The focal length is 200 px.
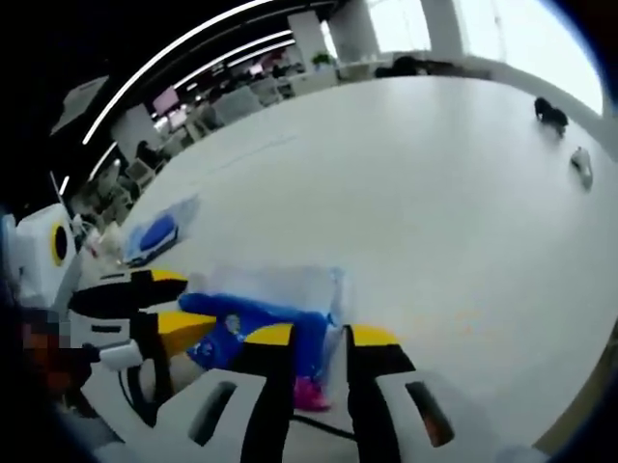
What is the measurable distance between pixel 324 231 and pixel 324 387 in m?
0.142

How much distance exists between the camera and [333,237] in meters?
0.196

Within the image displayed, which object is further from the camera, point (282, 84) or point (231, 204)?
point (282, 84)

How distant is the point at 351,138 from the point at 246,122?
0.588 metres

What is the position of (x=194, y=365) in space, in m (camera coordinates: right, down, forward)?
(-0.118, 0.124, 0.139)

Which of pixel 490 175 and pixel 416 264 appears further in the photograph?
pixel 490 175

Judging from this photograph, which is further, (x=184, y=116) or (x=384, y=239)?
(x=184, y=116)

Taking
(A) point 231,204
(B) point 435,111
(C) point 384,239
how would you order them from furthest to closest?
(B) point 435,111, (A) point 231,204, (C) point 384,239

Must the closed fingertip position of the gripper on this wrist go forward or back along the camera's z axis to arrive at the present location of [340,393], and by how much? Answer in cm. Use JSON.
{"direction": "back", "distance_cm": 2.1}

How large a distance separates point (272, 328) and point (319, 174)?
22.8 cm

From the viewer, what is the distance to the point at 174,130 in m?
2.503

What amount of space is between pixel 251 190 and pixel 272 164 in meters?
0.072

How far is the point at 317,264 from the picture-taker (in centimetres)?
18.1

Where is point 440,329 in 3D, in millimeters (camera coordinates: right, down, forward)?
(86, 67, 115)

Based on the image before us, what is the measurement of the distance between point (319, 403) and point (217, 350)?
9.3 centimetres

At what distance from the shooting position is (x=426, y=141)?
0.272m

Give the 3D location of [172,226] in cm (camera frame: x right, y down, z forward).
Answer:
(-26.1, -1.6, 29.8)

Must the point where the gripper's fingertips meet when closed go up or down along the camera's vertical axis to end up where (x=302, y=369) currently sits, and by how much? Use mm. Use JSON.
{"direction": "down", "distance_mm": 28}

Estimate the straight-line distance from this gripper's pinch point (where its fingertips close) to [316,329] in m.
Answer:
0.023

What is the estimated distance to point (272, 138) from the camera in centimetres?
44.5

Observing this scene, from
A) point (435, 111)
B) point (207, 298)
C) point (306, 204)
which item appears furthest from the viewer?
point (435, 111)

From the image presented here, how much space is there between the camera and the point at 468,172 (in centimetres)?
20.3

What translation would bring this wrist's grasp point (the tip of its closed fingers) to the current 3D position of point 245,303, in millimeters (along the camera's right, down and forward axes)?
(-62, -7, 4)

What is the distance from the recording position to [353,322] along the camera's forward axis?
13.9 centimetres

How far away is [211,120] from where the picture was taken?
80.89 inches

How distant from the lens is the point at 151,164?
2093mm

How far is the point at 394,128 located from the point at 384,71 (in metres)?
2.307
